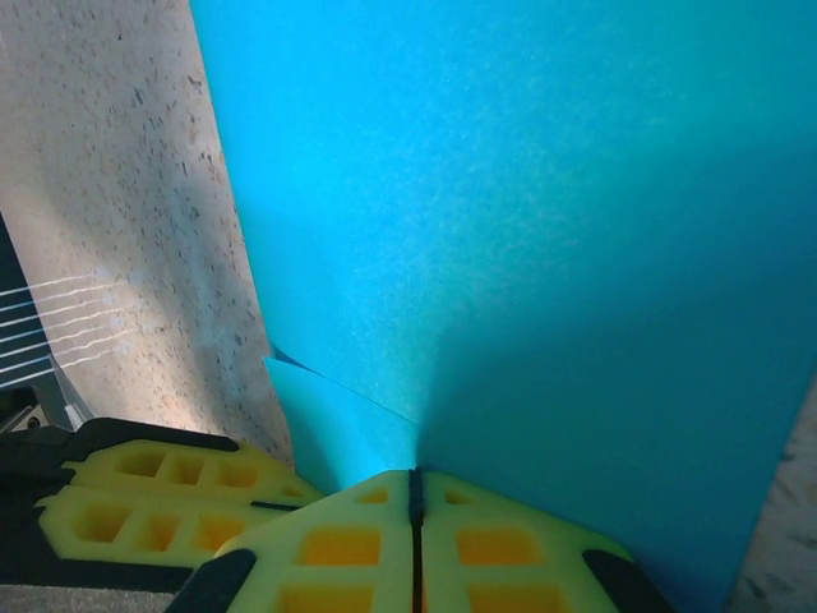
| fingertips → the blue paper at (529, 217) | 58 millimetres. |
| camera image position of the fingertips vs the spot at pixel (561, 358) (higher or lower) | Lower. |
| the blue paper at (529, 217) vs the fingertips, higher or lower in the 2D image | Higher. |
